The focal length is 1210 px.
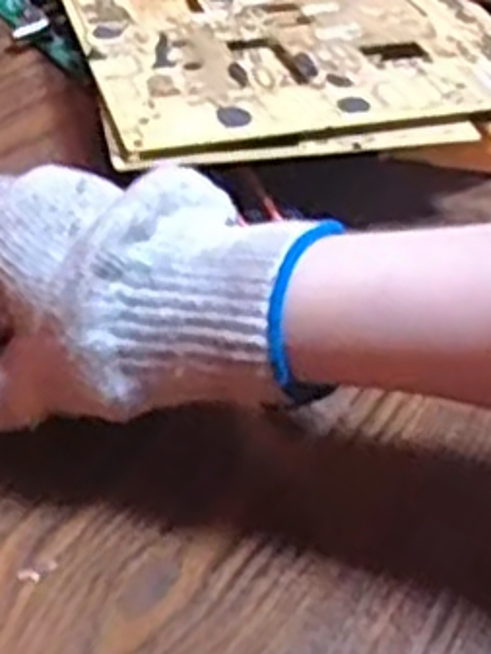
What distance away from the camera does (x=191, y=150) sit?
0.449 metres

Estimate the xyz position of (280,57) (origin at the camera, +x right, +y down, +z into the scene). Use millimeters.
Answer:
(15, -117, 515)

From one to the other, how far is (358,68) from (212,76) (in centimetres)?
6.3

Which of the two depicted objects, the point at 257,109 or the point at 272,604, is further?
the point at 257,109

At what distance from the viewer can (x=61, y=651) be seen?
14.06 inches

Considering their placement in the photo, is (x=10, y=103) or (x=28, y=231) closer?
(x=28, y=231)

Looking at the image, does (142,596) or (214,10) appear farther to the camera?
(214,10)

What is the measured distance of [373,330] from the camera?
0.328 meters

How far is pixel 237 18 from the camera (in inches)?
21.22

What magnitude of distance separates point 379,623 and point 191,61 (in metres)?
0.248

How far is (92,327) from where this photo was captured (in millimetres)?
355

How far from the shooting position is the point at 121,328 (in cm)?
35.6

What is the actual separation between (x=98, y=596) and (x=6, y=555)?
0.106ft

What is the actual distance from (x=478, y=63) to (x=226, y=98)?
0.117 m

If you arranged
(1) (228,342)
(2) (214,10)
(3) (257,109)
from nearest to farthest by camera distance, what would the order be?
(1) (228,342), (3) (257,109), (2) (214,10)

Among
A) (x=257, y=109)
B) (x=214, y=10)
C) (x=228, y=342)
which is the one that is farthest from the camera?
(x=214, y=10)

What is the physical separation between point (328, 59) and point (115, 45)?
0.304 feet

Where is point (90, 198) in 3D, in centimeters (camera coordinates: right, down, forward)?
(-4.9, -4.0, 37.6)

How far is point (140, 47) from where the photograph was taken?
511 millimetres

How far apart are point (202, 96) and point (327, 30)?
86 mm

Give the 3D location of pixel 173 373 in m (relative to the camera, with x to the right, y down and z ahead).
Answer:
(-0.021, 0.013, 0.355)

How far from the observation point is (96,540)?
15.10 inches

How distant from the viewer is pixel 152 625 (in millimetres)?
363
